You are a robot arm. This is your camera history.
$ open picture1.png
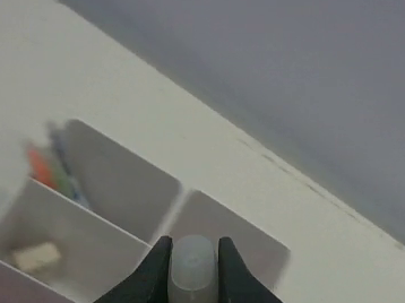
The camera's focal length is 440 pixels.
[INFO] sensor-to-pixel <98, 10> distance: 23.6 inches
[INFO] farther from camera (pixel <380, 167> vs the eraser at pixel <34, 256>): Pixel <380, 167>
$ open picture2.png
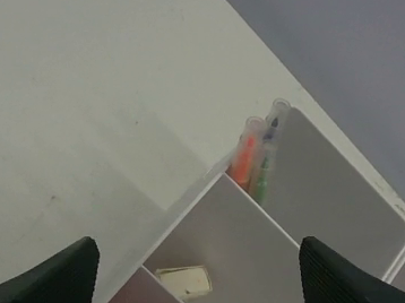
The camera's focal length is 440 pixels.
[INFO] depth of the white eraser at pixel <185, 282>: 8.9 inches
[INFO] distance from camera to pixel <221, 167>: 8.0 inches
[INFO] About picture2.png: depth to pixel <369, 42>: 18.4 inches
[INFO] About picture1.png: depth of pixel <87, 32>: 22.0 inches
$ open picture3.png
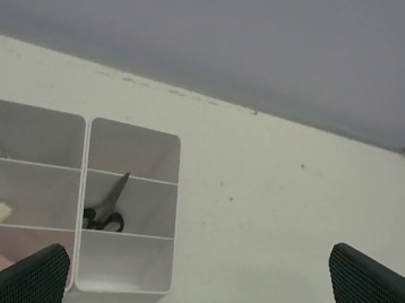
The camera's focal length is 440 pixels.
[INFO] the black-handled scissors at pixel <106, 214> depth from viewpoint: 17.8 inches
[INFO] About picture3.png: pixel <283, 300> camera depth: 21.9 inches
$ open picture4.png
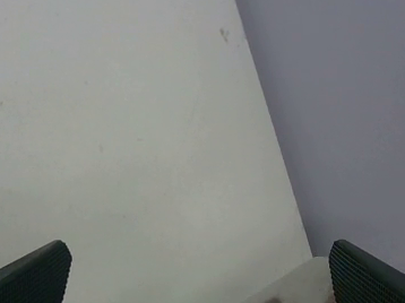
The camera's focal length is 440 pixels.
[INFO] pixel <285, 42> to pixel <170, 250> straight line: 20.8 inches
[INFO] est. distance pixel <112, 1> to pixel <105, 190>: 8.9 inches
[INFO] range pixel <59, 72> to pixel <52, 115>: 1.8 inches
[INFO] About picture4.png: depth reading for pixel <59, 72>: 16.1 inches
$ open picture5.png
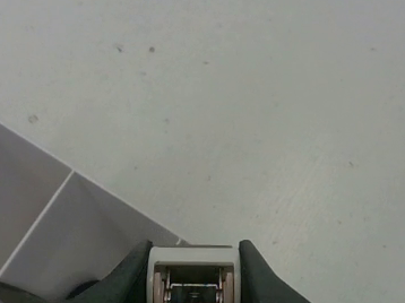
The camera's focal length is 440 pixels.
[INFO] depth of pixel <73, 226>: 8.0 inches
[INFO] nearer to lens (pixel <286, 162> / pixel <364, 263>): Pixel <364, 263>
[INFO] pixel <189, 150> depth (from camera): 12.6 inches
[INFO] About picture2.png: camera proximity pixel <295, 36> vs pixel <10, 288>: Pixel <10, 288>
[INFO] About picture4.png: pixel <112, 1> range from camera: 20.2 inches
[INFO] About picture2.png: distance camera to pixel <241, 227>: 8.2 inches
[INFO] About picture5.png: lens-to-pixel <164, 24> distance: 15.0 inches
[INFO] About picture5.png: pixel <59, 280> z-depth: 8.3 inches
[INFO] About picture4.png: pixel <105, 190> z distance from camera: 16.1 inches
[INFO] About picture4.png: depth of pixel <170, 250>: 18.0 inches
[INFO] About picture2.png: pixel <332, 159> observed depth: 8.6 inches
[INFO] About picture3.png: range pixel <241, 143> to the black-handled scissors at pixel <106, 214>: 12.6 inches
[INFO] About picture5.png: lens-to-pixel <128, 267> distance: 4.6 inches
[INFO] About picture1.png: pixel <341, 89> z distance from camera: 21.1 inches
